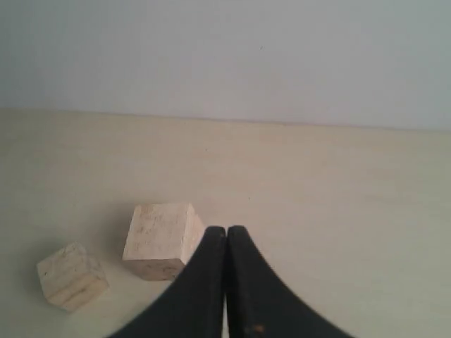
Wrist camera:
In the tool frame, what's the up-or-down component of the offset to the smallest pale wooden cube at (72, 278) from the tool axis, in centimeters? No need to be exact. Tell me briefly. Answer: Estimate: 22 cm down.
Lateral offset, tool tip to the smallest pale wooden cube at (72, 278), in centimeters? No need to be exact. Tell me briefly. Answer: Approximately 18 cm left.
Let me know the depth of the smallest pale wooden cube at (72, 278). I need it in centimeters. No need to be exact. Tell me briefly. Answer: Looks like 44 cm.
